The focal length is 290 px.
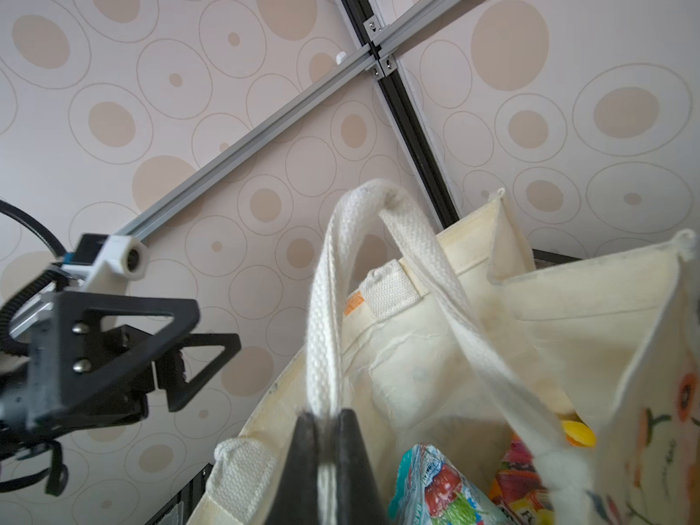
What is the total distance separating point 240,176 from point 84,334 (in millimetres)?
384

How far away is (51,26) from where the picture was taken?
1.159ft

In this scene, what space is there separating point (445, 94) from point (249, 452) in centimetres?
56.4

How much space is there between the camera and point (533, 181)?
50.8 cm

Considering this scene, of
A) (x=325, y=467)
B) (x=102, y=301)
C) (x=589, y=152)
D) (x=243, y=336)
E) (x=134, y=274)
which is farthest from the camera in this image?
(x=243, y=336)

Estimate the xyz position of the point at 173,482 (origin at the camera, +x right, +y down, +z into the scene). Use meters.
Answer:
(-0.355, 0.412, 0.560)

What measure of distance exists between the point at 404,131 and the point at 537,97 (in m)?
0.25

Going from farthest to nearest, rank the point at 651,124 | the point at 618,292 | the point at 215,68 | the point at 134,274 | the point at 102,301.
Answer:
1. the point at 215,68
2. the point at 651,124
3. the point at 134,274
4. the point at 102,301
5. the point at 618,292

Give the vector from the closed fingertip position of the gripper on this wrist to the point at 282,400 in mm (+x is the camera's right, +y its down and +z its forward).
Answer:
(-40, 42, 111)

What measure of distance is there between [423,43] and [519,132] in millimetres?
206

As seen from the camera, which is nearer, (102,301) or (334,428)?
(334,428)

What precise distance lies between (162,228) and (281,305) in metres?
0.25

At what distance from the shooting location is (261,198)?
52.5 centimetres

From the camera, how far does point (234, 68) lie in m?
0.46

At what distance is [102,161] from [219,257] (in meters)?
0.21

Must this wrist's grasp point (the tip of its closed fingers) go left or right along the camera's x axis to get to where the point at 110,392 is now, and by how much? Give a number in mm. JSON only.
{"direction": "left", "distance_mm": 128}

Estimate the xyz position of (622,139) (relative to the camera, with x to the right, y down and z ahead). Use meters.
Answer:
(0.328, -0.140, 0.380)

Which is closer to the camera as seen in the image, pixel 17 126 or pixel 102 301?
pixel 102 301

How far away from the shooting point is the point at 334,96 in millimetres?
546

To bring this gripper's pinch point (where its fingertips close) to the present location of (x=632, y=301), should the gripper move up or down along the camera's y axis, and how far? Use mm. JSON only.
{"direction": "up", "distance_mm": 33}

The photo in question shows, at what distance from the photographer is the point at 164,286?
0.48 metres

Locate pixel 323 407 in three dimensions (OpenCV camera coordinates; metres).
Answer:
(-0.008, 0.040, 0.086)

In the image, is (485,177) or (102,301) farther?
(485,177)

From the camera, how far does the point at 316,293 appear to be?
0.10 meters

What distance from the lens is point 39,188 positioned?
0.38m

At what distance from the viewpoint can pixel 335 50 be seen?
20.85 inches

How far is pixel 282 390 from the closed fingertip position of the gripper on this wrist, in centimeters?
12.5
